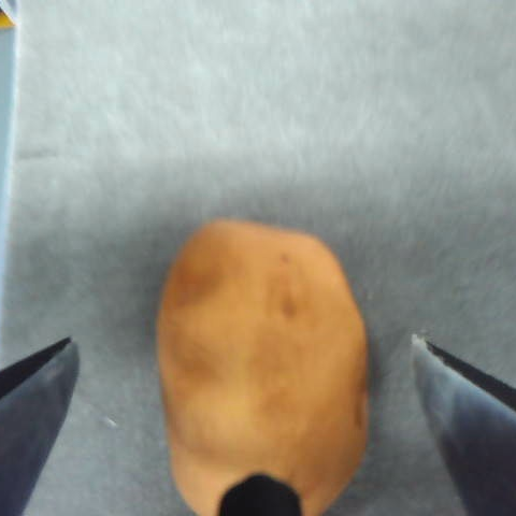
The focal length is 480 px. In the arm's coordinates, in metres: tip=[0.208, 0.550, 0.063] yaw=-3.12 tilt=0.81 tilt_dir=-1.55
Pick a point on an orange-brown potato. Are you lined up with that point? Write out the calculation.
Orange-brown potato: at (256, 312)
Where the gripper would land if it went straight down: (253, 349)
Offset right in the picture ≈ 0.000 m
Offset up in the picture ≈ 0.005 m
Picture right, in the arm's axes = (cos(yaw), sin(yaw)) = (cos(-3.12), sin(-3.12)) = (-1.000, -0.022)
Picture up, in the arm's axes = (-sin(yaw), cos(yaw)) = (0.022, -1.000)
Move = offset right × picture right + offset up × picture up = 0.000 × (-1.000, -0.022) + 0.005 × (0.022, -1.000) = (0.000, -0.005) m
Goal = tip + move = (0.208, 0.550) + (0.000, -0.005) = (0.208, 0.545) m
Length of the move = √(0.000² + (-0.005)²) = 0.005 m
Lined up (within 0.02 m)? 0.005 < 0.02, so yes
